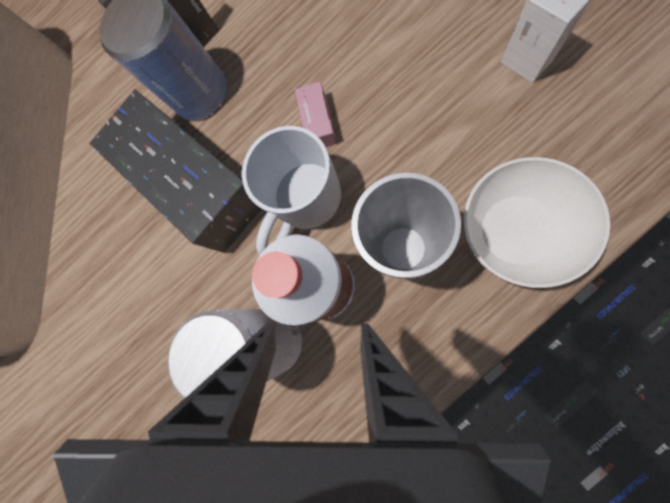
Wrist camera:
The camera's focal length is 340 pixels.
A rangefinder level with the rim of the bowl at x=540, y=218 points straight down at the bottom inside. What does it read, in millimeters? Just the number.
37
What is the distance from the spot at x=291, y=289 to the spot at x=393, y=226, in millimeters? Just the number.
154
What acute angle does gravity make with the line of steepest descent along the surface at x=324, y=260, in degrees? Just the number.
37
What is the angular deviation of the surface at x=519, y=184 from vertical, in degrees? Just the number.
38
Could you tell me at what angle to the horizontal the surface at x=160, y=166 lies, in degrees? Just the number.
0
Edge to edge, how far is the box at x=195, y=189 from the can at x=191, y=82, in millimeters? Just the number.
8
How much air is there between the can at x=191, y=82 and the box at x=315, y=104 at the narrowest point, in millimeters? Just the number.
94
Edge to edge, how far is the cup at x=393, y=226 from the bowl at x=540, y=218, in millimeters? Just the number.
21
